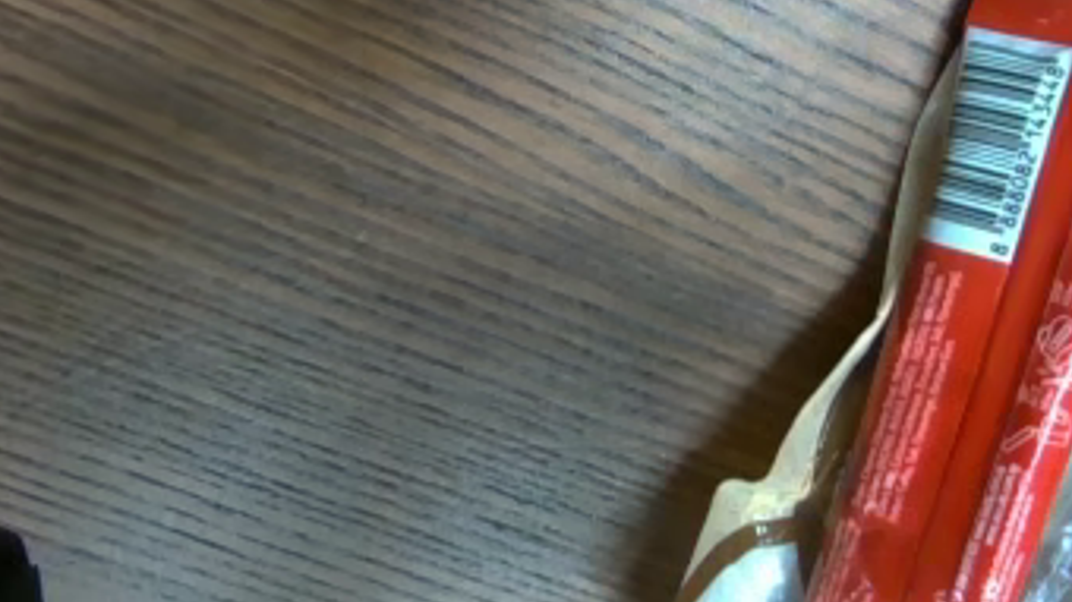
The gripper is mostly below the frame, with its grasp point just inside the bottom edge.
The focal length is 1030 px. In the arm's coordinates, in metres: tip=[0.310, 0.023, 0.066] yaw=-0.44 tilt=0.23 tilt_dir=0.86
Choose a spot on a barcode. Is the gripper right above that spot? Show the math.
Barcode: at (1016, 67)
Where the gripper would land: (533, 325)
Gap right in the picture ≈ 0.070 m
Gap up in the picture ≈ 0.044 m
Picture right, in the arm's axes = (cos(yaw), sin(yaw)) = (cos(-0.44), sin(-0.44)) = (0.905, -0.426)
Picture up, in the arm's axes = (-sin(yaw), cos(yaw)) = (0.426, 0.905)
Move = gap right × picture right + gap up × picture up = 0.070 × (0.905, -0.426) + 0.044 × (0.426, 0.905) = (0.082, 0.010) m
Target = tip + move = (0.310, 0.023) + (0.082, 0.010) = (0.392, 0.033) m
Length of the move = √(0.082² + 0.010²) = 0.083 m
Lined up (within 0.02 m)? 0.083 ≥ 0.02, so no
